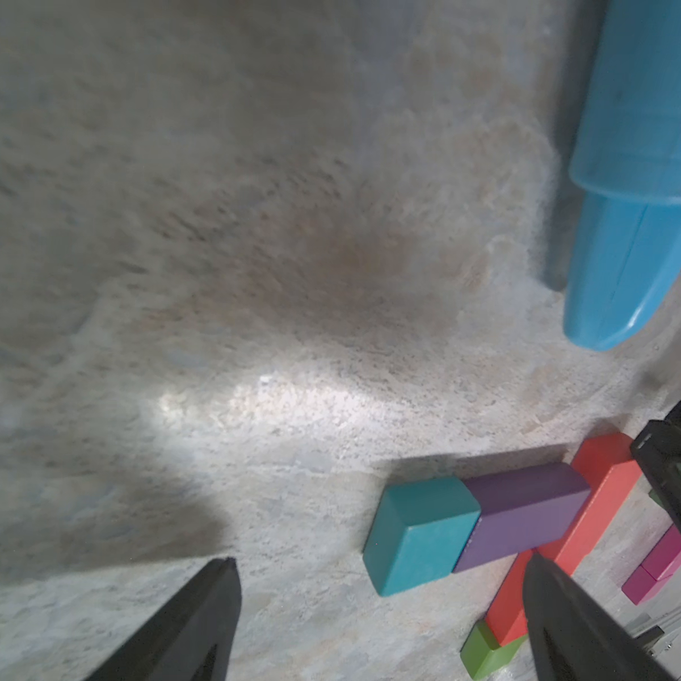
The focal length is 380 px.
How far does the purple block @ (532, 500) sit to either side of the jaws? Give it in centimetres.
5.2 centimetres right
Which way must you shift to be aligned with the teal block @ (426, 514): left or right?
right
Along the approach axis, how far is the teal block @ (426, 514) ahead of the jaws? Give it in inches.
0.7 inches
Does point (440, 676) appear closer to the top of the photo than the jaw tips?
no
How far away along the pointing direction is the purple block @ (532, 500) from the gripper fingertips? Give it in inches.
1.4 inches
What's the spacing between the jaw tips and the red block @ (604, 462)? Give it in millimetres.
106 millimetres
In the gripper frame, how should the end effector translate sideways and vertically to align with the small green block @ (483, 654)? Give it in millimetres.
54 millimetres right; 138 millimetres down
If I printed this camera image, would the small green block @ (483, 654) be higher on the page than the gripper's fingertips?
no
